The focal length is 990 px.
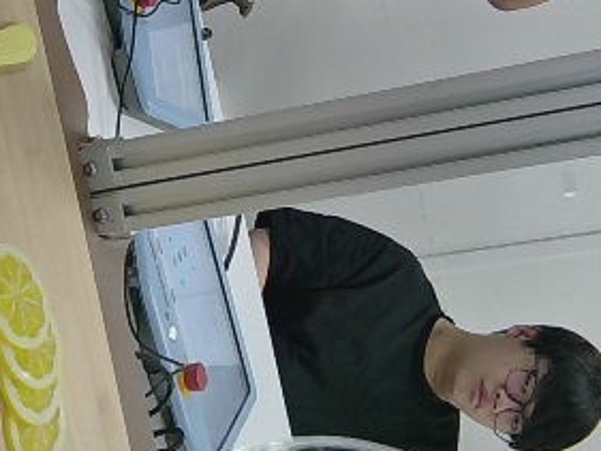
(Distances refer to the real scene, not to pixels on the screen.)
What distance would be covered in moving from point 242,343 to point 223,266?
0.319ft

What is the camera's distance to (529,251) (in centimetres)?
256.3

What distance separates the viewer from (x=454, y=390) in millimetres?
1661

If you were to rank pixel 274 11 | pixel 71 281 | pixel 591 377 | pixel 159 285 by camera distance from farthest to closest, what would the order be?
pixel 274 11
pixel 591 377
pixel 159 285
pixel 71 281

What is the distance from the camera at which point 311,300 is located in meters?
1.628

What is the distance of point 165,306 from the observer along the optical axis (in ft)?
3.210

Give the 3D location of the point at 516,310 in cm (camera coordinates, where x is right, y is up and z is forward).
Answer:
(55.3, -21.9, 260.1)

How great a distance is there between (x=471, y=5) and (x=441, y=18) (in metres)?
0.078

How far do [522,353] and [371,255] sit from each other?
11.43 inches

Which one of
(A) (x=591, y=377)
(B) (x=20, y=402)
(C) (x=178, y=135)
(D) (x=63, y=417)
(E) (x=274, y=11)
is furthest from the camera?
(E) (x=274, y=11)

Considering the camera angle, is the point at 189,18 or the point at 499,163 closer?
the point at 499,163

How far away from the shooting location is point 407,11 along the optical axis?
97.84 inches

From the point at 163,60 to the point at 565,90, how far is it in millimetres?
589

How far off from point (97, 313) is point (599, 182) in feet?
6.797

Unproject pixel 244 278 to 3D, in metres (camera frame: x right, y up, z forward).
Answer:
(-0.076, -0.072, 1.345)

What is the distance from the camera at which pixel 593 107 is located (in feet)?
1.947

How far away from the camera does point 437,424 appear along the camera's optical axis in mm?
1688

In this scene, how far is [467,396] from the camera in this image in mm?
1651

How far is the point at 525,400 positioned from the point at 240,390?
632 millimetres

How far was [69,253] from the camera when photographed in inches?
23.51

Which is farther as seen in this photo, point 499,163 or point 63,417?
point 499,163

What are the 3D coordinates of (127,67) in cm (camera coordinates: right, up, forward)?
(-17.8, 16.3, 100.4)

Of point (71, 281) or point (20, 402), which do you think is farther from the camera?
point (71, 281)
